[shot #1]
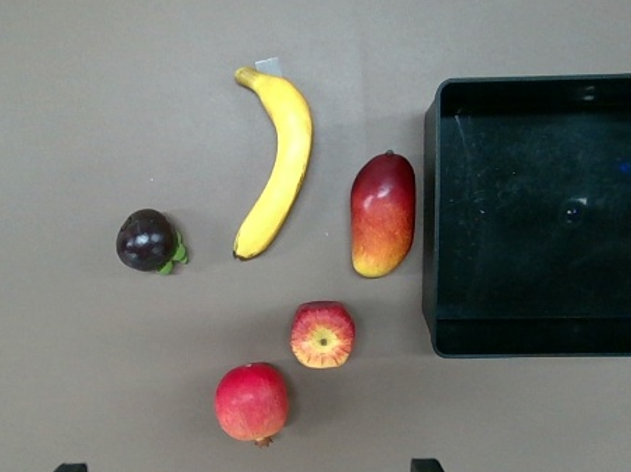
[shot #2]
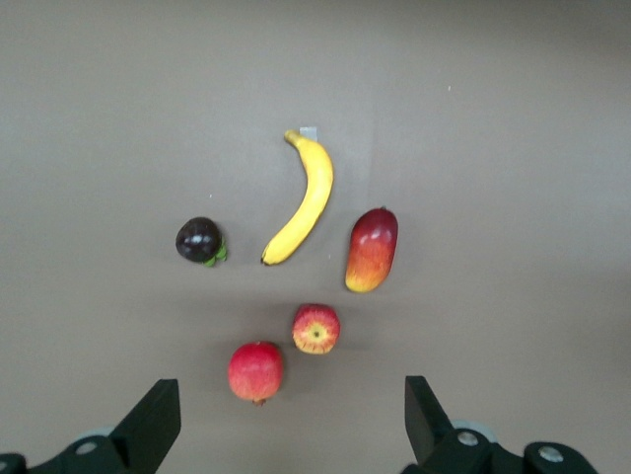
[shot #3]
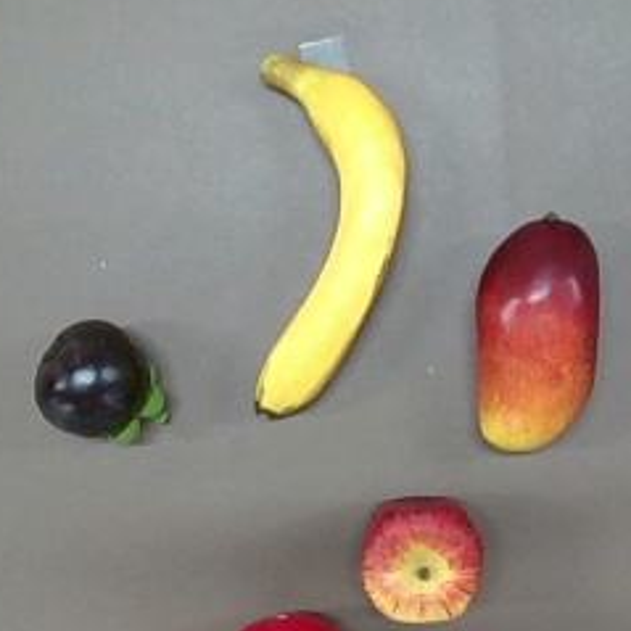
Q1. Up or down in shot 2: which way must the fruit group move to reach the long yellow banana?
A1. up

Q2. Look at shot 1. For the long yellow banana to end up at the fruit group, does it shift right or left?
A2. right

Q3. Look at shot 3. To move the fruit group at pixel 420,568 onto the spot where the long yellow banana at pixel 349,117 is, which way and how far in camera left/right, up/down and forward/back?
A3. left: 4 centimeters, then up: 23 centimeters, then back: 0 centimeters

